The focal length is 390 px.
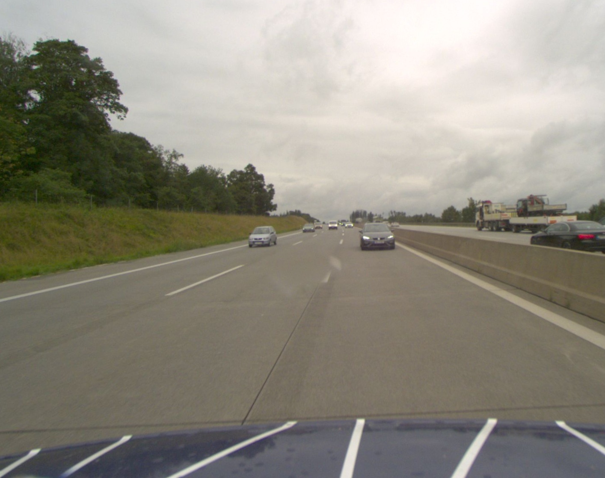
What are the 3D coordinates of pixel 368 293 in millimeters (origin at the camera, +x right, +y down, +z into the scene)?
(1589, 1234, 8822)

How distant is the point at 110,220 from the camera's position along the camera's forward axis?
31800 millimetres

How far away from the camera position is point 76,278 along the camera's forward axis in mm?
15204

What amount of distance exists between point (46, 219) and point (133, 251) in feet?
16.3

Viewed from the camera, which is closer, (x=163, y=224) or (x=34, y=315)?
(x=34, y=315)

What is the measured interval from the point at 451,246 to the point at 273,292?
23.4ft

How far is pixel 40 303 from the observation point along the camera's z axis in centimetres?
1046

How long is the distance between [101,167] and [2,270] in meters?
30.1

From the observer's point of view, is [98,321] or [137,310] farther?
[137,310]

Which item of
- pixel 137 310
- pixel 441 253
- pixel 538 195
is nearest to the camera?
pixel 137 310

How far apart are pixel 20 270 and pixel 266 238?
14.1 m

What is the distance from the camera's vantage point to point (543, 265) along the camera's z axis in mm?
6675

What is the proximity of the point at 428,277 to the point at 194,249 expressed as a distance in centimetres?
2154

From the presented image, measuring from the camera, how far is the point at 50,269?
710 inches

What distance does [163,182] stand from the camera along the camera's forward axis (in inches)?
3341

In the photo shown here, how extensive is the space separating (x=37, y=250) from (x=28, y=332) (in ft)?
56.3

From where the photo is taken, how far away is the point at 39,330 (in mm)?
7557

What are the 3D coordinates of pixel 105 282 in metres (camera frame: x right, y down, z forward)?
(-6.15, 1.35, 13.78)

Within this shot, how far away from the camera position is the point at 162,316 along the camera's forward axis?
7961 mm

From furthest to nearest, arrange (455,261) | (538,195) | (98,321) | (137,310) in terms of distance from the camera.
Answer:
(538,195) > (455,261) > (137,310) > (98,321)

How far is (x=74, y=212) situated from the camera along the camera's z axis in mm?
29124

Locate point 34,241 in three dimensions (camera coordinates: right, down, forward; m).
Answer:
(-13.66, 0.06, 22.88)

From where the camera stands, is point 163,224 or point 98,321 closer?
point 98,321
